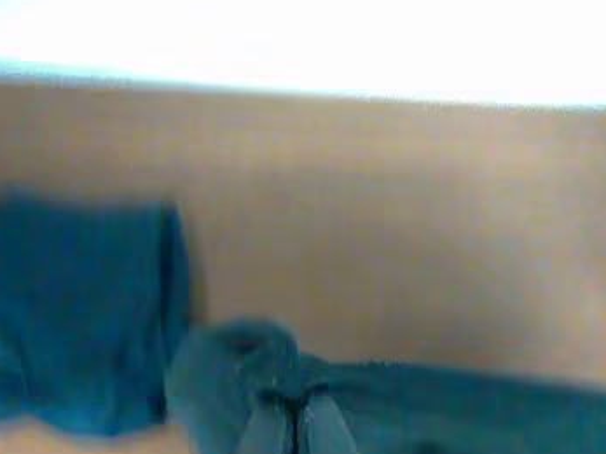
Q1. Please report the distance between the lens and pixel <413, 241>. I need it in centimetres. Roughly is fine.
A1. 67 centimetres

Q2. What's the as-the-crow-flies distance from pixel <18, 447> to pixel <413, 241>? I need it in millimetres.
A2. 456 millimetres

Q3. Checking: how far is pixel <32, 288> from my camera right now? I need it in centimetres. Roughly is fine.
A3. 55 centimetres

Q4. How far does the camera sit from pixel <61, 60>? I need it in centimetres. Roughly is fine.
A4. 75 centimetres

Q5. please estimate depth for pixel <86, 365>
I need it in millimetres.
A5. 514 millimetres

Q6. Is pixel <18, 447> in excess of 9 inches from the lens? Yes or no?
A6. yes

